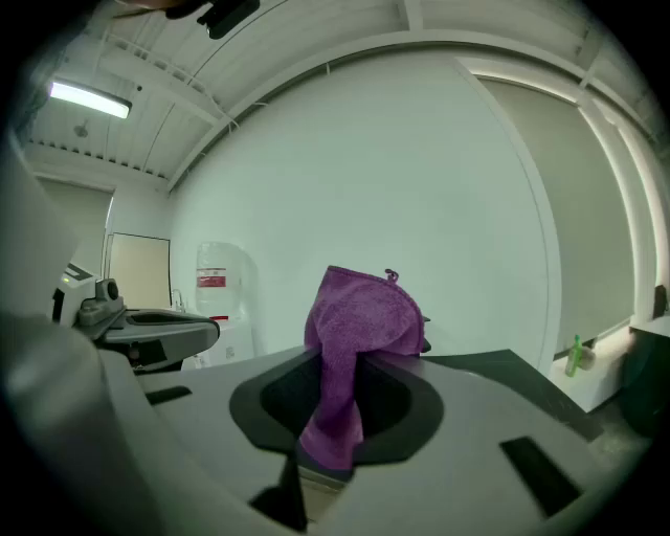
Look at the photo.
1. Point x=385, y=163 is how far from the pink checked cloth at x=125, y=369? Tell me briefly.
I can't see the pink checked cloth here.
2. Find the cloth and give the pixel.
x=356, y=326
